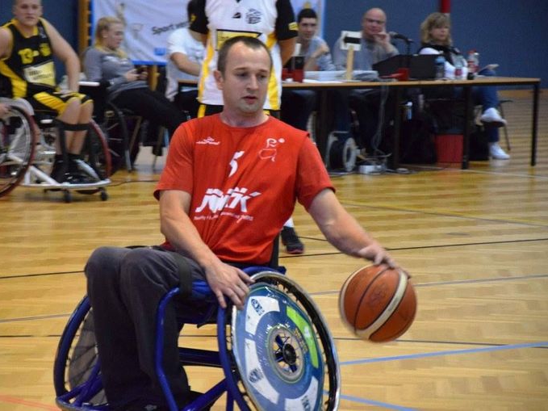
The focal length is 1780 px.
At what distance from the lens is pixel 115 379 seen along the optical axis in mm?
4346

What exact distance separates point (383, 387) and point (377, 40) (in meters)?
10.4

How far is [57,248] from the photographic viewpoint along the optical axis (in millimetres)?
8763

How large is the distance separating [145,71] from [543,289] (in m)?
9.68

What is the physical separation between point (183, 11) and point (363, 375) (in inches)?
602

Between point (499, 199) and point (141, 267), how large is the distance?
26.3 ft

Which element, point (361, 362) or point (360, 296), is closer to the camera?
point (360, 296)

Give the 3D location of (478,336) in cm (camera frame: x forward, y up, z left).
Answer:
(632, -46, -73)

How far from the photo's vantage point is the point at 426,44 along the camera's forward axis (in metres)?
15.8

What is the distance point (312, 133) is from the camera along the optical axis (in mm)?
15967

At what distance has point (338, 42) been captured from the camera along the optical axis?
15.4 metres

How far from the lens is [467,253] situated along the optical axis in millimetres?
8816

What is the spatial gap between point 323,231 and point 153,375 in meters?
0.78

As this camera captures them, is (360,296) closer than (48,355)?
Yes

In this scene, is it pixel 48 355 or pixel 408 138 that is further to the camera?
pixel 408 138

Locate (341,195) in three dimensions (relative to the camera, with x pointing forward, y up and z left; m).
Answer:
(12.05, 0.07, -0.46)

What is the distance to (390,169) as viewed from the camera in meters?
14.5

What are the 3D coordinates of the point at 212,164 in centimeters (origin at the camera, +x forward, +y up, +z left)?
(469, 11, 16)

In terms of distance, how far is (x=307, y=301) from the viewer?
456 cm

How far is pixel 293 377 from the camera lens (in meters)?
4.25

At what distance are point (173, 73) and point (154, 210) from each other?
12.3 feet

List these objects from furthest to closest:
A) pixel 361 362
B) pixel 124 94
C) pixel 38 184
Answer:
1. pixel 124 94
2. pixel 38 184
3. pixel 361 362

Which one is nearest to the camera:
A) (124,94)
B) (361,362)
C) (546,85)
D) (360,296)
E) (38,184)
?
(360,296)
